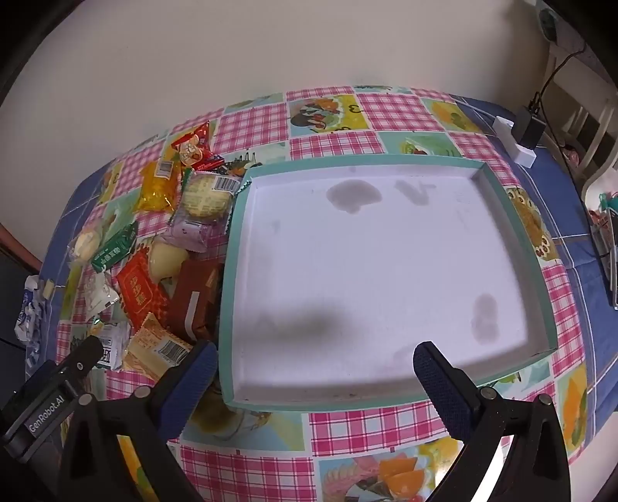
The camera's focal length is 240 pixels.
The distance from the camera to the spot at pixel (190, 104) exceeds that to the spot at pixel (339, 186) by 0.104 m.
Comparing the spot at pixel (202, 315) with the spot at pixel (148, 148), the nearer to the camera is the spot at pixel (202, 315).
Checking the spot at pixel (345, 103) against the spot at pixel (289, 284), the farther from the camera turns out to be the spot at pixel (345, 103).
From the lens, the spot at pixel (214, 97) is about 0.350 m away.
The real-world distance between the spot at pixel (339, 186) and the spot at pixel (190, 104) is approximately 0.392 m.
